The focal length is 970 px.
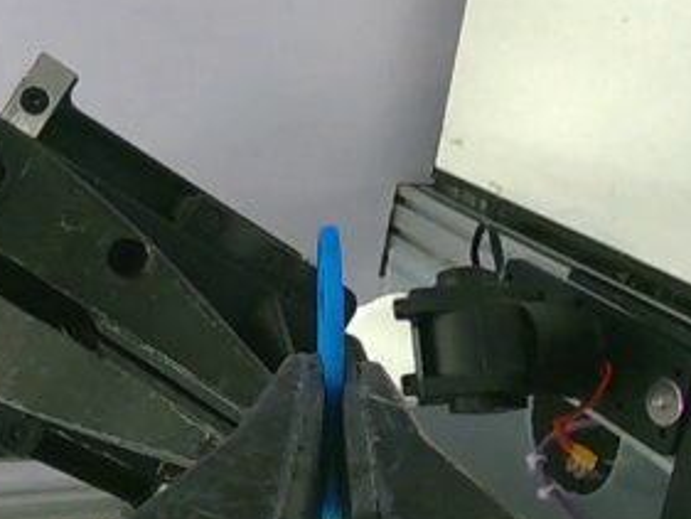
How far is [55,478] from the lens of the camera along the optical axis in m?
0.811

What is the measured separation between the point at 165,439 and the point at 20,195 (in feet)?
0.182

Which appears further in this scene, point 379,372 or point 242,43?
point 242,43

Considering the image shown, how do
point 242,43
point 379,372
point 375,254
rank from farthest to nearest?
1. point 375,254
2. point 242,43
3. point 379,372

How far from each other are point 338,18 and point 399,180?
0.542 feet

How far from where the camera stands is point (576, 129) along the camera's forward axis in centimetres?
69.7

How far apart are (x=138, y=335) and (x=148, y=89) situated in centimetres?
63.9

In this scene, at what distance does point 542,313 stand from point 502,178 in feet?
0.601

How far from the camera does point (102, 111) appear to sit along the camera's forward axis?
30.79 inches

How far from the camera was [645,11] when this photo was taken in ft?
2.085

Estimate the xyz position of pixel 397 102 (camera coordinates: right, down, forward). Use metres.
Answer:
(0.048, -0.145, 0.890)

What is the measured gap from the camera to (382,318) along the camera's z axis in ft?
1.966

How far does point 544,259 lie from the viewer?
0.715 metres

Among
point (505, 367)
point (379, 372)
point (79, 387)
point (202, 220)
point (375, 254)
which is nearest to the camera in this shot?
point (379, 372)

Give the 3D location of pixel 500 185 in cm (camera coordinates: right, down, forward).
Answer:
(12.5, -6.0, 78.0)

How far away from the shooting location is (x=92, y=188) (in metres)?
0.201

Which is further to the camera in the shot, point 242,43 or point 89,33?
point 242,43

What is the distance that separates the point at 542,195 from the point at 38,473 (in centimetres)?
46.9

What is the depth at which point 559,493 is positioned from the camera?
2.285 ft

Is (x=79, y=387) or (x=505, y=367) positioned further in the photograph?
(x=505, y=367)

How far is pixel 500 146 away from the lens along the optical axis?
2.554 feet

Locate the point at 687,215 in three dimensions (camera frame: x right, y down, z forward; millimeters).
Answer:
(212, -28, 599)

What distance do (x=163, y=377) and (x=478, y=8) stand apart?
0.687m
